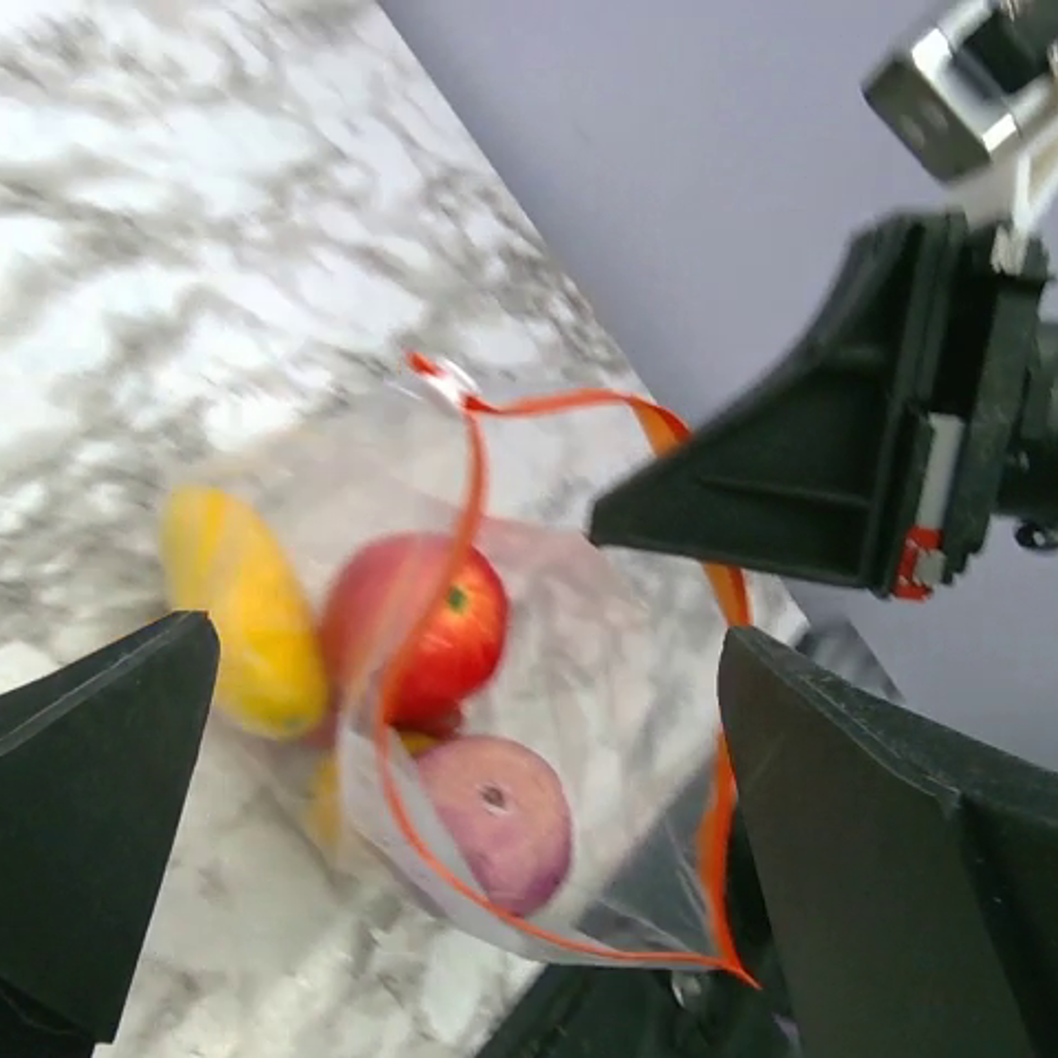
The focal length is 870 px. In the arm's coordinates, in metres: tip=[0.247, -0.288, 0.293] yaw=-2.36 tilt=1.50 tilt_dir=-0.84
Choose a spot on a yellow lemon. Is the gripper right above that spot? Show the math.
Yellow lemon: at (228, 567)
Where the gripper would land: (71, 918)
Error right in the image ≈ 0.011 m
Error up in the image ≈ 0.126 m
Image right, in the arm's axes = (cos(yaw), sin(yaw)) = (cos(-2.36), sin(-2.36)) = (-0.710, -0.704)
Image up, in the arm's axes = (-sin(yaw), cos(yaw)) = (0.704, -0.710)
Move = error right × image right + error up × image up = 0.011 × (-0.710, -0.704) + 0.126 × (0.704, -0.710) = (0.081, -0.097) m
Target = tip + move = (0.247, -0.288) + (0.081, -0.097) = (0.328, -0.385) m
Distance to move = √(0.081² + (-0.097)²) = 0.126 m
Lined up (within 0.02 m)? 0.126 ≥ 0.02, so no
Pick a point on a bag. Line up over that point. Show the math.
Bag: at (448, 671)
Where the gripper would land: (71, 918)
Error right in the image ≈ 0.087 m
Error up in the image ≈ 0.079 m
Image right, in the arm's axes = (cos(yaw), sin(yaw)) = (cos(-2.36), sin(-2.36)) = (-0.710, -0.704)
Image up, in the arm's axes = (-sin(yaw), cos(yaw)) = (0.704, -0.710)
Move = error right × image right + error up × image up = 0.087 × (-0.710, -0.704) + 0.079 × (0.704, -0.710) = (-0.006, -0.117) m
Target = tip + move = (0.247, -0.288) + (-0.006, -0.117) = (0.241, -0.405) m
Distance to move = √((-0.006)² + (-0.117)²) = 0.117 m
Lined up before the move (within 0.02 m)? 0.117 ≥ 0.02, so no
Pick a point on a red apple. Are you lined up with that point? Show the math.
Red apple: at (497, 794)
Where the gripper would land: (71, 918)
Error right in the image ≈ 0.117 m
Error up in the image ≈ 0.039 m
Image right, in the arm's axes = (cos(yaw), sin(yaw)) = (cos(-2.36), sin(-2.36)) = (-0.710, -0.704)
Image up, in the arm's axes = (-sin(yaw), cos(yaw)) = (0.704, -0.710)
Move = error right × image right + error up × image up = 0.117 × (-0.710, -0.704) + 0.039 × (0.704, -0.710) = (-0.056, -0.110) m
Target = tip + move = (0.247, -0.288) + (-0.056, -0.110) = (0.191, -0.398) m
Distance to move = √((-0.056)² + (-0.110)²) = 0.123 m
Lined up (within 0.02 m)? 0.123 ≥ 0.02, so no
